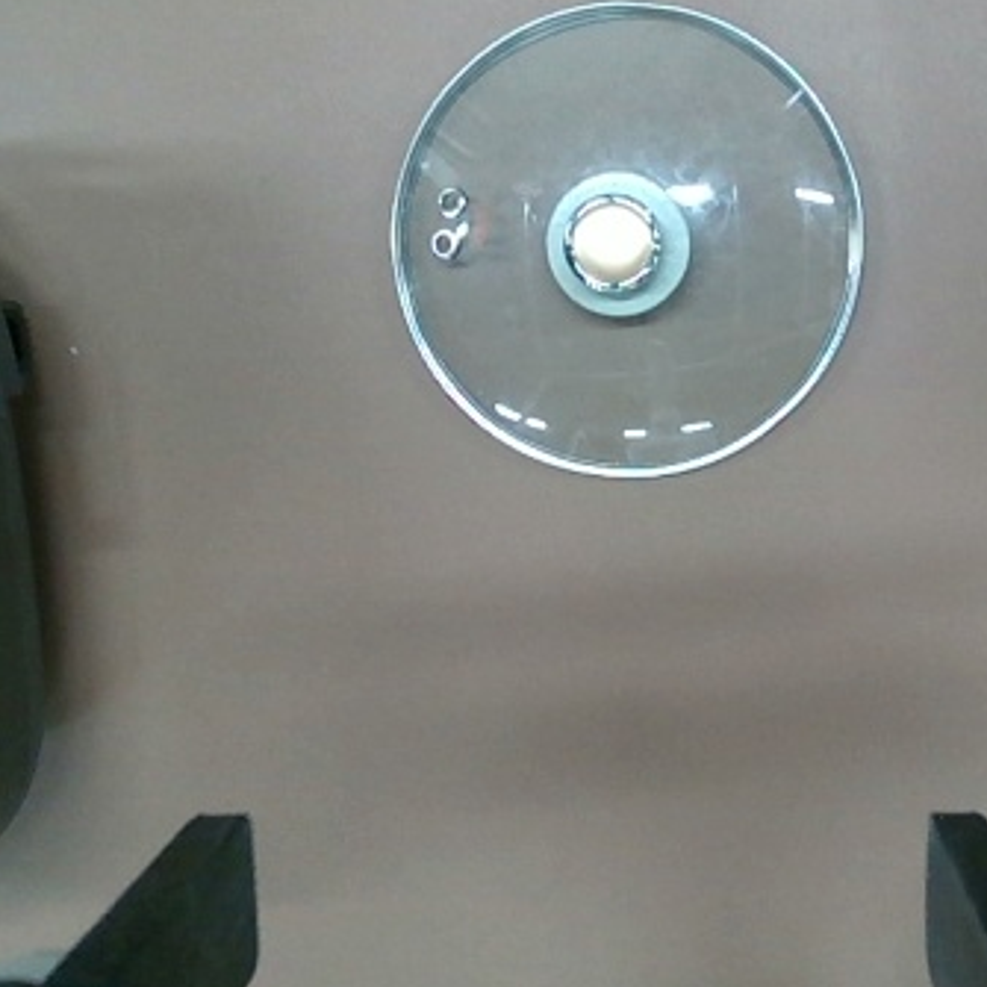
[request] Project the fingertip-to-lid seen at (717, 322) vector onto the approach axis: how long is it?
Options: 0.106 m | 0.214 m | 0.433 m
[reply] 0.433 m
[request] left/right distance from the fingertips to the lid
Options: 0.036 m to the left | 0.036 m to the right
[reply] 0.036 m to the right
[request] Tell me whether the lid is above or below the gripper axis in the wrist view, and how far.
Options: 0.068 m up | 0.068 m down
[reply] 0.068 m up
